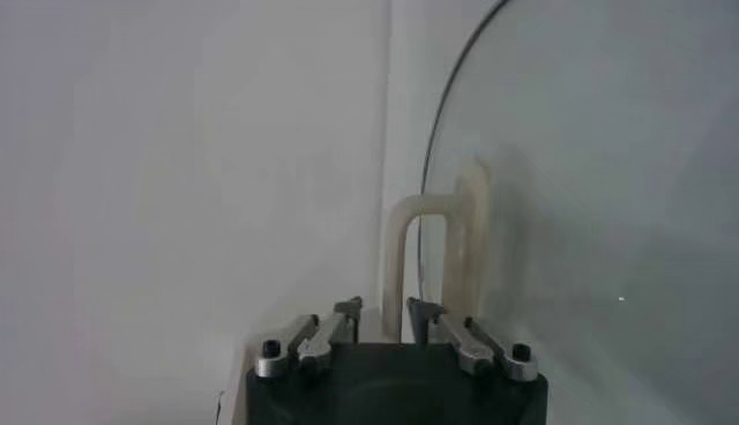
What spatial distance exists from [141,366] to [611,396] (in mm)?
576

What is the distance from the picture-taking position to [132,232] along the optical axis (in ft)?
1.507

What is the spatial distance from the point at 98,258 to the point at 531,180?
1.656ft

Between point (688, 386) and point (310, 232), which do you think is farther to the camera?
point (310, 232)

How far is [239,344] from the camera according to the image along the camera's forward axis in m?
0.532

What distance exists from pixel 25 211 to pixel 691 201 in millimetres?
584

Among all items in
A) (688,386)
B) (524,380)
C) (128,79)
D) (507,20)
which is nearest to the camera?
(688,386)

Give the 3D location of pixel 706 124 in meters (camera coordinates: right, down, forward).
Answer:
(0.086, -0.023, 0.097)

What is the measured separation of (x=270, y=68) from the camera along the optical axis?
42.9 cm

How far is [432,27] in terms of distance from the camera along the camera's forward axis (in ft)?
0.985

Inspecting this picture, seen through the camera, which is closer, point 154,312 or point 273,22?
point 273,22

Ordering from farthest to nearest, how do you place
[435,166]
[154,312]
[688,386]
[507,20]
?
1. [154,312]
2. [435,166]
3. [507,20]
4. [688,386]

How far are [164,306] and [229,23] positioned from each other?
0.359 m

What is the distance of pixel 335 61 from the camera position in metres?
0.437

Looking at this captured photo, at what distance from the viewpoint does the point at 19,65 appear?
384 millimetres

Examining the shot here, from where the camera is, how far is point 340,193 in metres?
0.491

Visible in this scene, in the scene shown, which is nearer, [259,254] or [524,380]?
[524,380]

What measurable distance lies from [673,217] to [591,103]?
0.166ft

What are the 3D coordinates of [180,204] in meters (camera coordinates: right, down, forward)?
(-0.231, -0.011, 0.459)

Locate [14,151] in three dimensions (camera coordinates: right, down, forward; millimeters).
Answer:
(-388, -68, 409)

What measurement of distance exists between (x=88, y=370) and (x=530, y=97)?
0.622 m

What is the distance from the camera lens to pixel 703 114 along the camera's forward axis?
0.320 feet

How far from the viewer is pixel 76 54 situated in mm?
390
